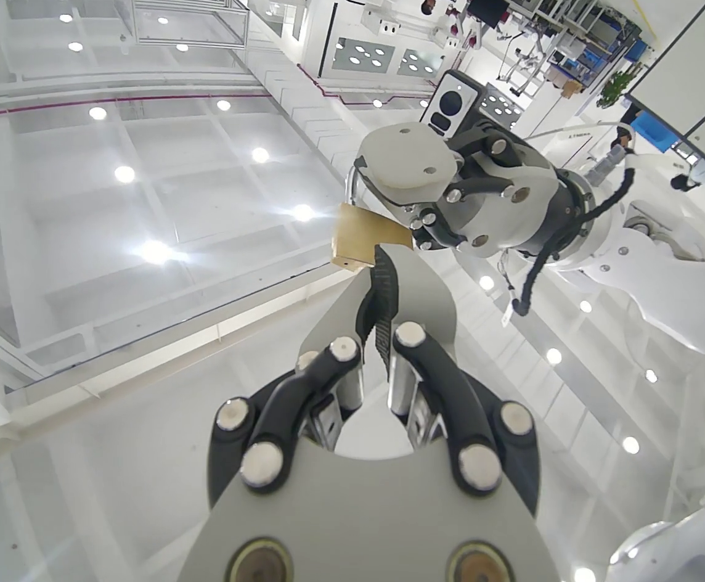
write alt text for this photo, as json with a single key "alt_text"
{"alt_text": "wrist camera view of two grey and black robot grippers meeting at a brass-colored padlock, with a bright white ceiling and round lights behind them"}

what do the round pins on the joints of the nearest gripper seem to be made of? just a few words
shiny silver metal

Find how much deeper pixel 633,445 is than pixel 243,336 in this image.
0.71 m

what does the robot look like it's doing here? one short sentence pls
two robot grippers seem to be handling a padlock together.

Does pixel 548,431 appear closer to the camera than the padlock near 363,238 in this picture? Yes or no?
No

How far off is pixel 127,441 from whoever took this picture?
2.23 m

